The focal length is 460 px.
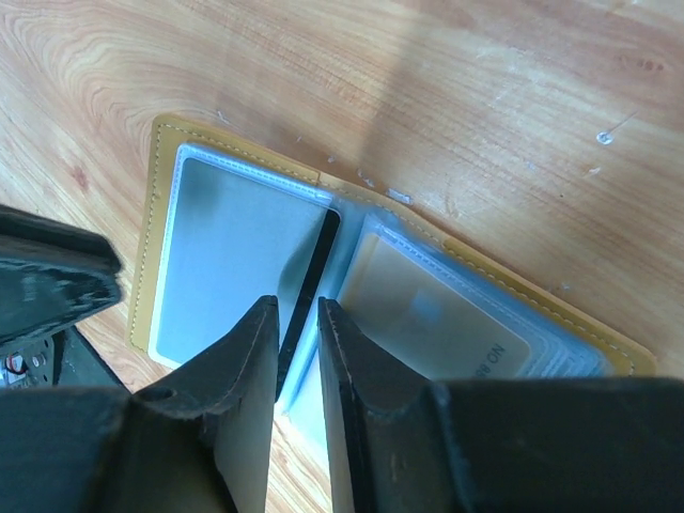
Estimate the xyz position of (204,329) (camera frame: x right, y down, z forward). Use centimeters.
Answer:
(-5.2, 2.8, 17.0)

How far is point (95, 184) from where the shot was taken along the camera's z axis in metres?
0.239

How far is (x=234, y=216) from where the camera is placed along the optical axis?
0.148 metres

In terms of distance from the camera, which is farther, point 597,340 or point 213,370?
point 597,340

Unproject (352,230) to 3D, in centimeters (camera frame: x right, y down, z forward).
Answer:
(0.3, -0.8, 14.1)

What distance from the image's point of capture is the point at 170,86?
18.5 cm

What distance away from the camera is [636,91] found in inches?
4.04

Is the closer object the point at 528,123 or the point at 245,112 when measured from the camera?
the point at 528,123

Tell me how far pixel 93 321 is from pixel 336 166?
220 millimetres

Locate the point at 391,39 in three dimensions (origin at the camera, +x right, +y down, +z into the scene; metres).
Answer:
(0.014, -0.061, 0.129)

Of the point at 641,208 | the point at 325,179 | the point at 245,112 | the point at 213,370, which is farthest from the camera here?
the point at 245,112

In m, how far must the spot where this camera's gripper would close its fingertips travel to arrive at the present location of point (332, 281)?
0.018

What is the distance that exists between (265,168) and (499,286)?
0.250 feet

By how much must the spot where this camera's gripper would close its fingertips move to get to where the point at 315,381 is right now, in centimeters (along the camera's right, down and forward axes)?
(0.9, 2.9, 2.3)

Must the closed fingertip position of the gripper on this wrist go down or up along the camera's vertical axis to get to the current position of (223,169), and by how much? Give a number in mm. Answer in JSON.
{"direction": "up", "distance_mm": 45}

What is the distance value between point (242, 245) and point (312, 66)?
62 millimetres

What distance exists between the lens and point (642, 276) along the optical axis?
11.2 cm

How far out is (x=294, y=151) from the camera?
0.158 metres

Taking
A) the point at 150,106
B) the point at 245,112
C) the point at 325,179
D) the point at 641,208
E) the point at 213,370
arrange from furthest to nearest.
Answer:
the point at 150,106, the point at 245,112, the point at 325,179, the point at 641,208, the point at 213,370

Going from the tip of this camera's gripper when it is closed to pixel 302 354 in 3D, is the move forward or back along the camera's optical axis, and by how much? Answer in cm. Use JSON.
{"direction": "forward", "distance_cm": 1.9}

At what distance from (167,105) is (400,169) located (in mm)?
111

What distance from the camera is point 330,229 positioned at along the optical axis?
5.60 inches

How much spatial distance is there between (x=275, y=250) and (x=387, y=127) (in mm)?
52

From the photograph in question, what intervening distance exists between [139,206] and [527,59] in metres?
0.182

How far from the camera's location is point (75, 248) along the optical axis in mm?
111

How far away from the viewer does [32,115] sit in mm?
260

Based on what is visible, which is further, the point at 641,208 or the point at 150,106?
the point at 150,106
